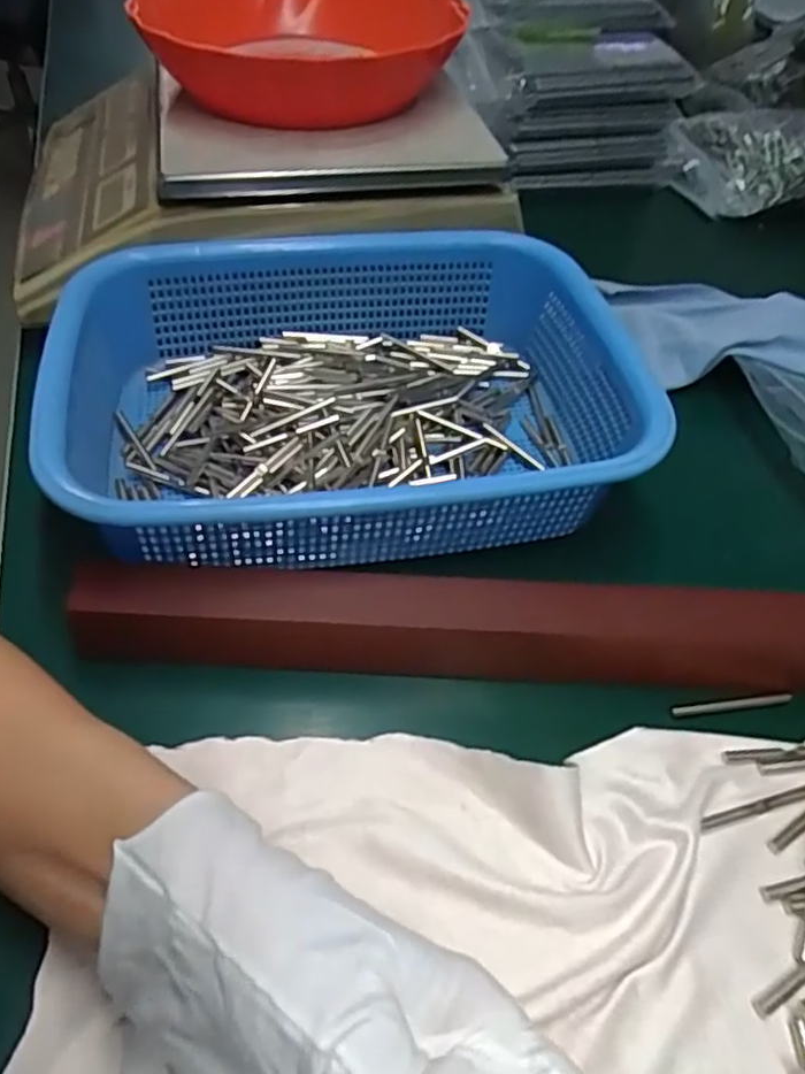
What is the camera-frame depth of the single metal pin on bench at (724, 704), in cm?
31.6
